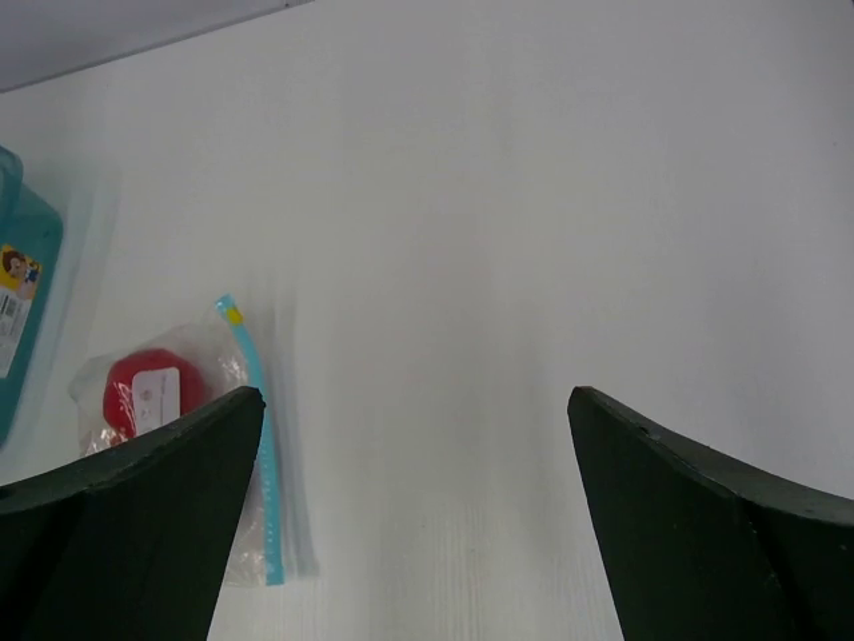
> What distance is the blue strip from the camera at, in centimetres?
42.6 cm.
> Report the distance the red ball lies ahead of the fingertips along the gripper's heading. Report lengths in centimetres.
16.3 cm.
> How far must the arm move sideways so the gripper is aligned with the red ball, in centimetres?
21.7 cm left.
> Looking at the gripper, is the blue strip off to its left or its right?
Left.
